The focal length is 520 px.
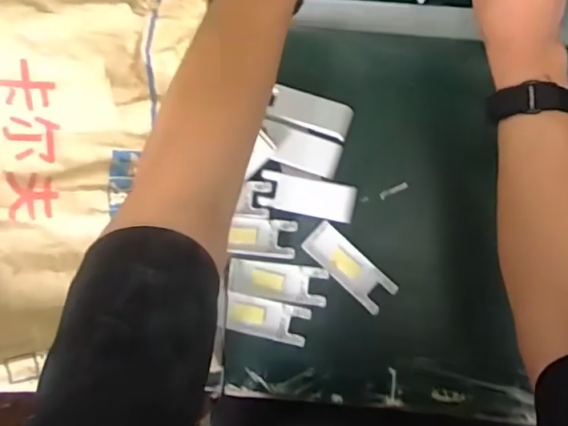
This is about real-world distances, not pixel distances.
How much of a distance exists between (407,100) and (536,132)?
269mm

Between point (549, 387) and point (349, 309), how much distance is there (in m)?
0.236

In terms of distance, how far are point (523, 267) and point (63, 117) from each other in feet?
1.482

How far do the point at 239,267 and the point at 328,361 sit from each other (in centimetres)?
14.2

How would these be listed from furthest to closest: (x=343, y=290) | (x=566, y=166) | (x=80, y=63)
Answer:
(x=343, y=290) → (x=80, y=63) → (x=566, y=166)

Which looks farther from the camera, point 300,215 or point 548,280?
point 300,215

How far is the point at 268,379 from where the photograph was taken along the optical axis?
1.845 ft

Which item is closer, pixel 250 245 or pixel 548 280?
pixel 548 280

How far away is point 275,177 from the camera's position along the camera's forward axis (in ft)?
1.866

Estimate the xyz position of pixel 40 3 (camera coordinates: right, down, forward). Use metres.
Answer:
(-0.216, -0.186, 0.472)

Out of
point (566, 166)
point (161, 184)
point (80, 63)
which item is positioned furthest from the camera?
point (80, 63)

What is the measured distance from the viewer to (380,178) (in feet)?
2.241

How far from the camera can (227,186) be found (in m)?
0.339

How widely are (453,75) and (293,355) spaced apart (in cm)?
38.7

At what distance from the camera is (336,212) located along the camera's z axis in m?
0.562

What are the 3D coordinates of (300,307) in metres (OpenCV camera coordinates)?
(0.018, 0.102, 0.562)

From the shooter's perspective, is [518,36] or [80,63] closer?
[518,36]

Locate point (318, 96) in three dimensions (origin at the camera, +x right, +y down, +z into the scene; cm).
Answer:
(3.9, -13.2, 59.1)

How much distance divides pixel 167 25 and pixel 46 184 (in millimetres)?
208

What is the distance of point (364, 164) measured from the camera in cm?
68.0

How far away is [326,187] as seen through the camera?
0.563 m

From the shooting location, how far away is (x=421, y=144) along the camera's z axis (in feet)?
2.184

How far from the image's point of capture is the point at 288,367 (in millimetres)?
560
